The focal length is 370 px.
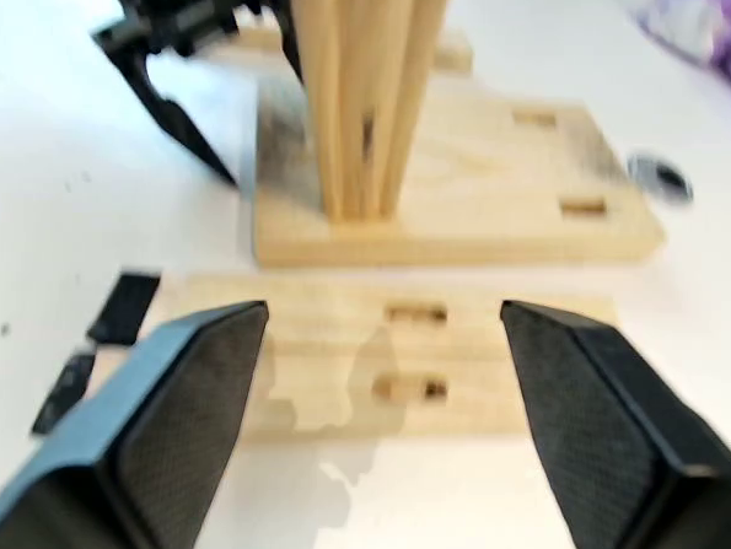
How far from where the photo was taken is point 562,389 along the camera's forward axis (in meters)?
0.070

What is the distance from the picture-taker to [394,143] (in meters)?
0.166

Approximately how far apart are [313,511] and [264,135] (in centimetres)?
19.4

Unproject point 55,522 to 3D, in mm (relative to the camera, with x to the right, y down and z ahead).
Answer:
(-41, 32, 47)

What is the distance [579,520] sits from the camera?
63 millimetres

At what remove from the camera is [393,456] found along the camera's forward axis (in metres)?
0.144

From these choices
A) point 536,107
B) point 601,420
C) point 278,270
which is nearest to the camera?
point 601,420

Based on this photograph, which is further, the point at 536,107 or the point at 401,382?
the point at 536,107

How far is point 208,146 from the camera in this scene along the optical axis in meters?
0.211

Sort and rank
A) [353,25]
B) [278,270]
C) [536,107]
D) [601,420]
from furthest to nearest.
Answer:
[536,107], [278,270], [353,25], [601,420]

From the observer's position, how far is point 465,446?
0.487 feet

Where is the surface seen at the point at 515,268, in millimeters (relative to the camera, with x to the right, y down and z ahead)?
(85, -3, 210)

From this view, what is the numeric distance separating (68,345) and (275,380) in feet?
0.294

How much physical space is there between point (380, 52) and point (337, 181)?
0.059 m

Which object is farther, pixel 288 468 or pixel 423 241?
pixel 423 241

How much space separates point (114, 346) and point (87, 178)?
108 millimetres

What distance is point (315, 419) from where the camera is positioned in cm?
14.4

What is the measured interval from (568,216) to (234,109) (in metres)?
0.220

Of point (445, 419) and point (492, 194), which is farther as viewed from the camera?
point (492, 194)

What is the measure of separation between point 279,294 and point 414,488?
0.325 feet

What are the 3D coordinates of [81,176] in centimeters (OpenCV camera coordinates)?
(-15.2, -5.2, 20.6)

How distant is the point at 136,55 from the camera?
18.7 cm

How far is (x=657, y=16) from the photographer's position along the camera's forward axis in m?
0.406
